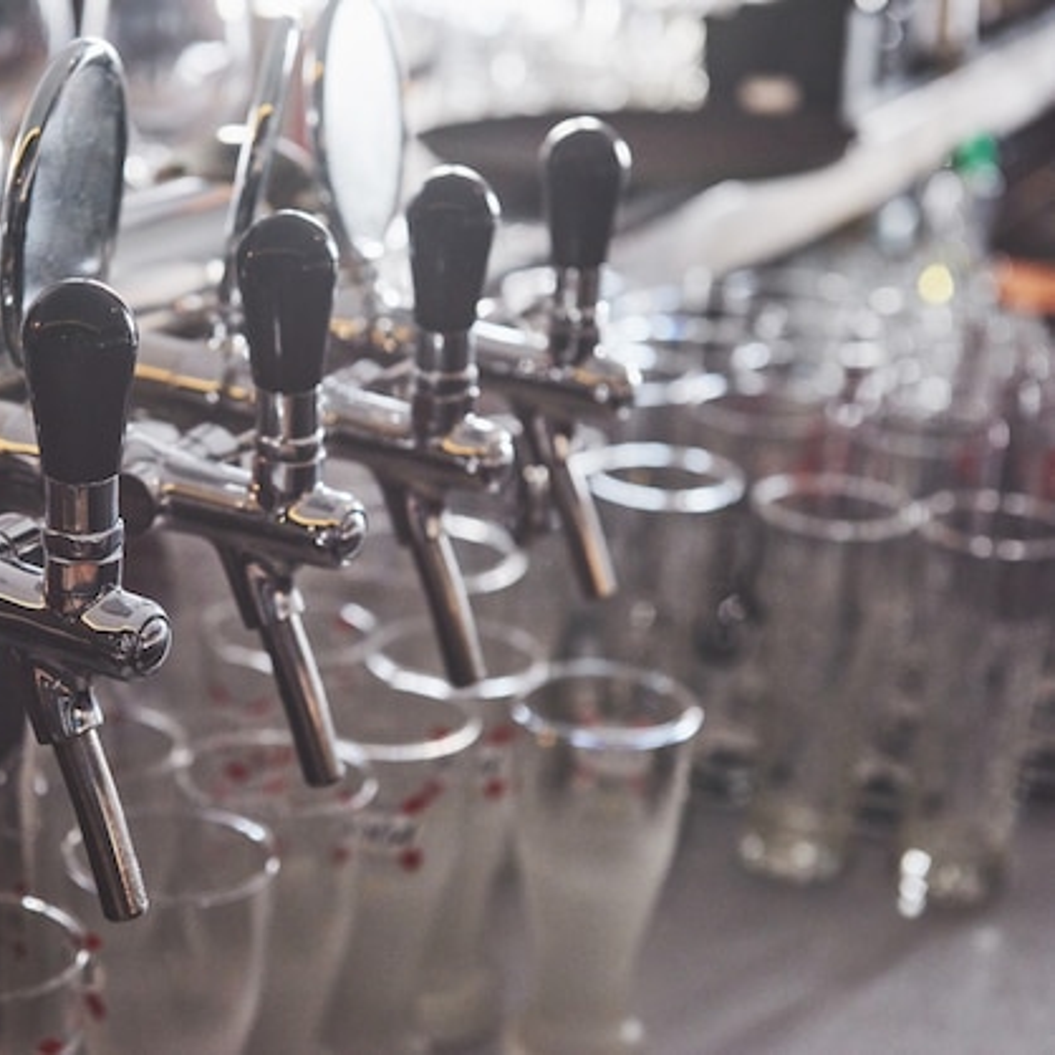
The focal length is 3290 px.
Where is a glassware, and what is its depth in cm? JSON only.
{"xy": [819, 657], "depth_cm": 174.4}
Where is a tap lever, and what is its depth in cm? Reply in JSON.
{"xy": [82, 541], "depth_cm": 103.4}
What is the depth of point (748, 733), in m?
1.79
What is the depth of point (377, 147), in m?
1.35
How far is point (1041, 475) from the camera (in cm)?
197.6
